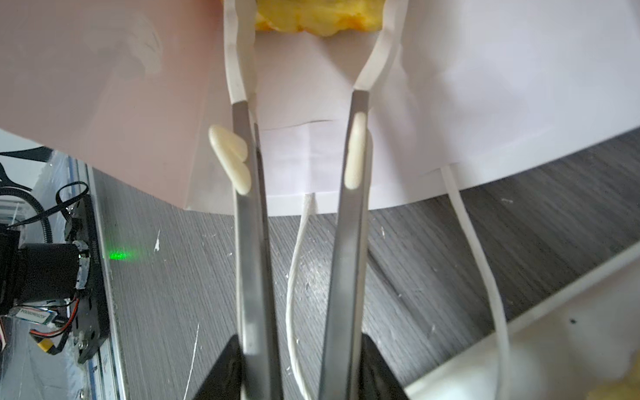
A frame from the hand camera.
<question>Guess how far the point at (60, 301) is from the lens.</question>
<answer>33.1 cm.</answer>
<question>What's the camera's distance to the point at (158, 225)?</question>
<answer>28.7 cm.</answer>
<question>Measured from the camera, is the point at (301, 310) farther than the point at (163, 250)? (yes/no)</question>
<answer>No.</answer>
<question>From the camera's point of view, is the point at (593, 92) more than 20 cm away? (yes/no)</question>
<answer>No.</answer>
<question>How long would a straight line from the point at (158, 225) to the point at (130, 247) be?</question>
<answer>6.1 cm.</answer>
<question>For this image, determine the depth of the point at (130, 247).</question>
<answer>31.5 cm.</answer>
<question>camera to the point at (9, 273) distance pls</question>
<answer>28.3 cm.</answer>
